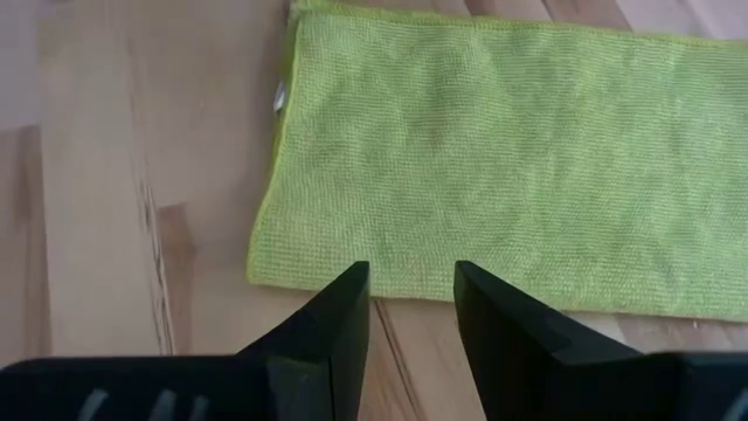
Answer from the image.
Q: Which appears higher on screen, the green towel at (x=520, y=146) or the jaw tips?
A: the green towel at (x=520, y=146)
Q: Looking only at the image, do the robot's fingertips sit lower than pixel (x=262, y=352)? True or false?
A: false
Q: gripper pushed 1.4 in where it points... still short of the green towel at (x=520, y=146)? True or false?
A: true
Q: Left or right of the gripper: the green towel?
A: right
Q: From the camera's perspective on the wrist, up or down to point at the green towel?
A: up
